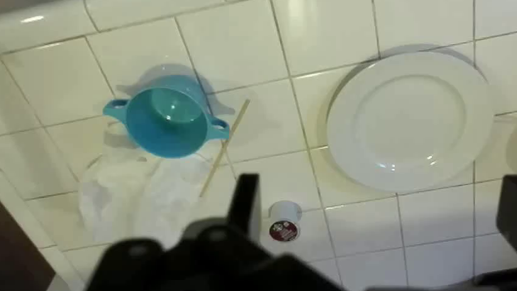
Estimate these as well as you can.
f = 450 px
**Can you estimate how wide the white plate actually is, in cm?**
It's about 20.9 cm across.

